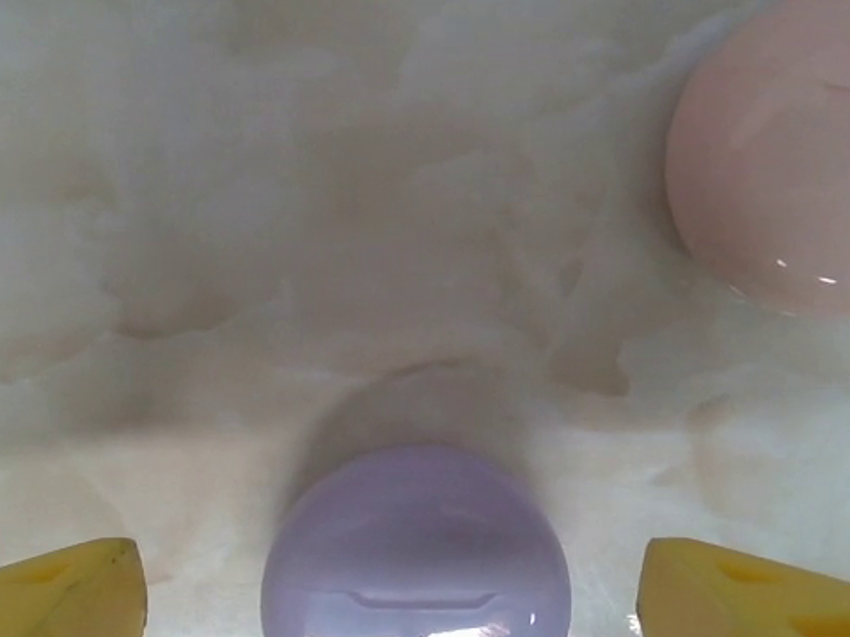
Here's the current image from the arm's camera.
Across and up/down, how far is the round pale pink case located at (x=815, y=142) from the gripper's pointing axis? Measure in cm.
6.0 centimetres to the right; 5.1 centimetres up
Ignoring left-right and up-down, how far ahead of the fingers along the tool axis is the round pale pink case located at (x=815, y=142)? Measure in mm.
30 millimetres
